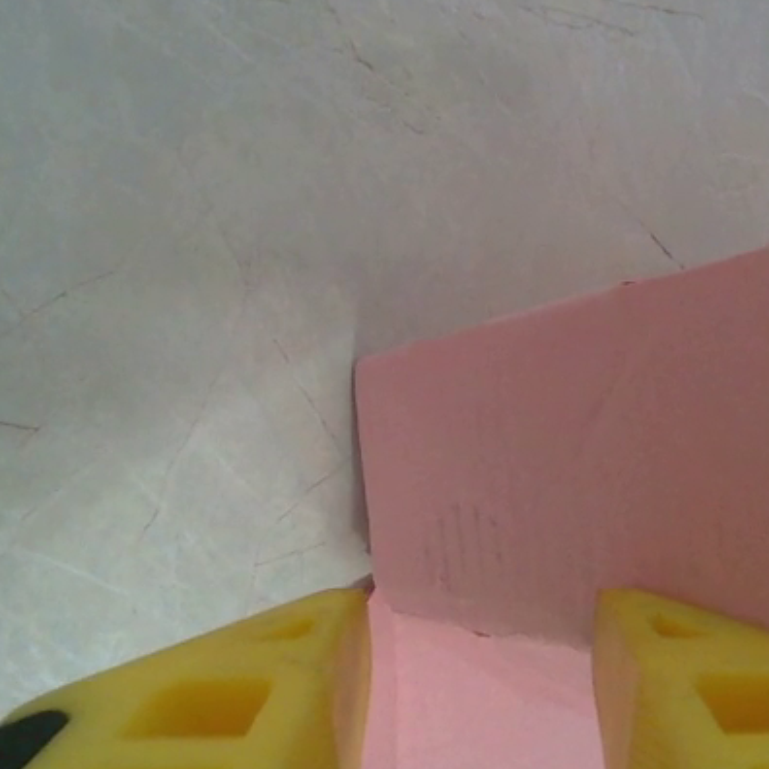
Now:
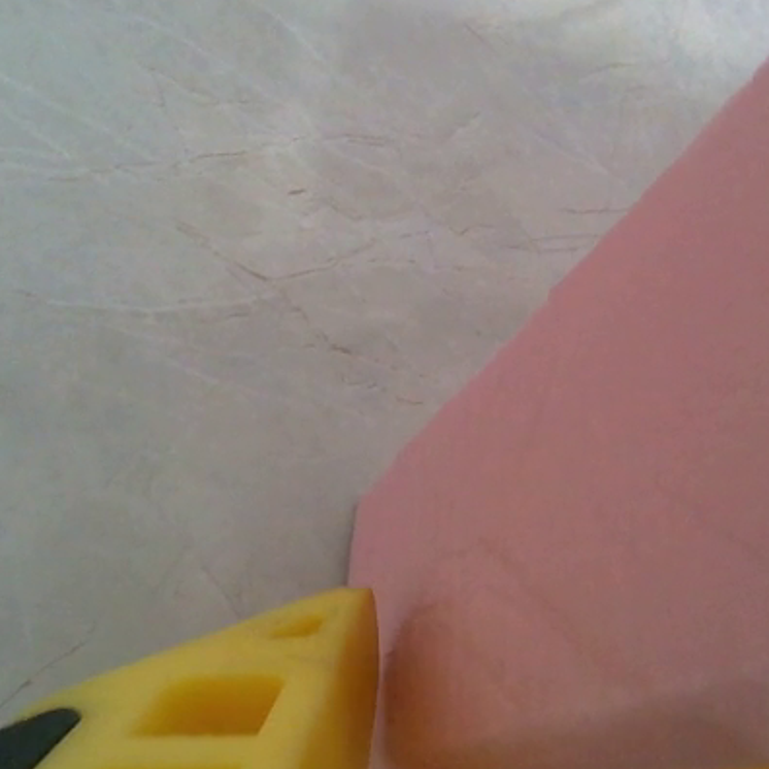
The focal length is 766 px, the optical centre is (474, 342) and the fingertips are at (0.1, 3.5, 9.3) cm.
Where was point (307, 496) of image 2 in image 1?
[316, 191]
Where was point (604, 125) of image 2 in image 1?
out of view
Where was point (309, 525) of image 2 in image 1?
[315, 218]
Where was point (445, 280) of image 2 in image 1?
[464, 23]
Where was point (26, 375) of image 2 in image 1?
[73, 0]
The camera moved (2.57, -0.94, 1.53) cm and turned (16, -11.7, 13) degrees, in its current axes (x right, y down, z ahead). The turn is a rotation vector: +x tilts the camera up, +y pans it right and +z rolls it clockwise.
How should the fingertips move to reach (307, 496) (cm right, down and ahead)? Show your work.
In image 1: (316, 191)
Lens distortion: small
Corrected for the turn = (316, 191) rotated by (-16, 11.7, -13) degrees = (470, 427)
Shift in x = 470 - 307 = 163 px
Pixels from centre = 470 - 474 = -4 px
Depth = (focal length * move right - pixels from centre * move ahead) / shift = (766 * 2.57 - (-4) * 1.53) / 163 = (1968.62 - (-6.12)) / 163 = 1974.74 / 163 = 12.1 cm
Right of the camera = (x - centre x) * depth / focal length = (307 - 474) * 12.1 / 766 = -2.6 cm
Down from the camera = (y - centre y) * depth / focal length = (496 - 342) * 12.1 / 766 = 2.4 cm
Offset = (right, down, depth) - fingertips = (-2.6, 2.4, 12.1) - (0.1, 3.5, 9.3) = (-2.7, -1.1, 2.8) cm
Is that point where the fingertips would close? no
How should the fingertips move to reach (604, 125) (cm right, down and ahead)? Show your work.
In image 1: out of view, so can't triangulate
Depth by eye: about 17.5 cm
Right of the camera = (x - centre x) * depth / focal length = (604 - 474) * 17.5 / 766 = 3.0 cm
Down from the camera = (y - centre y) * depth / focal length = (125 - 342) * 17.5 / 766 = -5.0 cm
Offset = (right, down, depth) - fingertips = (3.0, -5.0, 17.5) - (0.1, 3.5, 9.3) = (2.9, -8.5, 8.2) cm
Is that point where the fingertips would close? no
